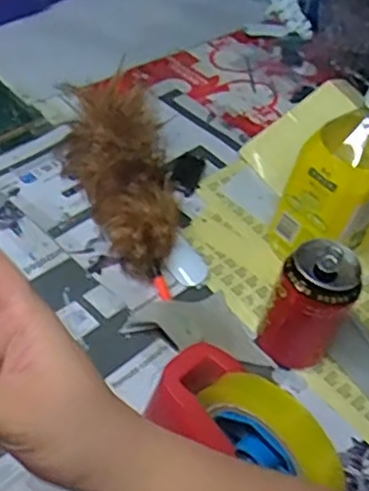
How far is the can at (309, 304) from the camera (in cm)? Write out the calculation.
Edge pixels: (340, 243), (279, 365)
Real span ≈ 11.8 cm
Span in pixels = sqrt((340 - 279)^2 + (365 - 243)^2) = 136 px
Focal length ≈ 640 px
Depth = focal length * real span / span in pixels = 640 * 11.8 / 136 = 55.5 cm
